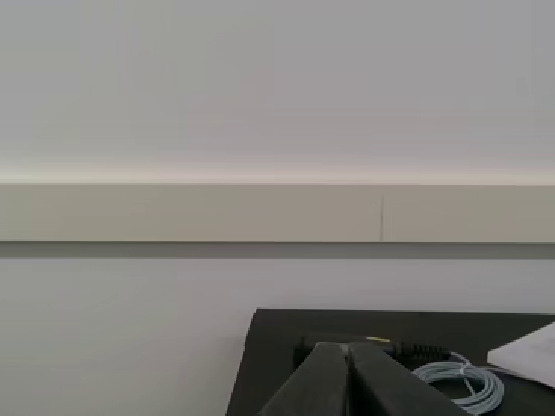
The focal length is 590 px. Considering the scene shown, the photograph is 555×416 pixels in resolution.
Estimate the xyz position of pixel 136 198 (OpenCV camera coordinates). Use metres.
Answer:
(-0.258, -0.015, 1.097)

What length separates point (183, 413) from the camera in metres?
1.206

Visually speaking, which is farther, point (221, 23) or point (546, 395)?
point (221, 23)

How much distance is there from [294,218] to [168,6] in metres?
0.430

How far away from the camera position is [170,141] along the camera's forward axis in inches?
43.44

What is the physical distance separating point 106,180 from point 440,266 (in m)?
0.663

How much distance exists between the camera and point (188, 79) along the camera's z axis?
3.552 ft

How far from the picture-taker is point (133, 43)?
1.073 metres

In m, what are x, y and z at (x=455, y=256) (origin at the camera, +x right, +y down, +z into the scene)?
(0.350, 0.096, 1.151)

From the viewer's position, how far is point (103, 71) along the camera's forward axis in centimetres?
108.4

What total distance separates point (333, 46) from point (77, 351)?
2.538ft

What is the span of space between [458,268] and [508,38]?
0.430 metres

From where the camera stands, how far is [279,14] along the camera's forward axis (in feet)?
3.472

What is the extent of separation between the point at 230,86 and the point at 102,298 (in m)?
0.481

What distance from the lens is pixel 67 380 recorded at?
3.922 feet

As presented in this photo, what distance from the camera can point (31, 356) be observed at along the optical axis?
3.894ft

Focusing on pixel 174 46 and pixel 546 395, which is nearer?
pixel 546 395

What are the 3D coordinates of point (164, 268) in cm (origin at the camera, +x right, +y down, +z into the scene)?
(-22.1, 11.9, 115.1)

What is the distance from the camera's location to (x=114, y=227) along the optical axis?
1.109m

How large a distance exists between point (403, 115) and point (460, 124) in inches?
4.23

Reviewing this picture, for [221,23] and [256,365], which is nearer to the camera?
[256,365]
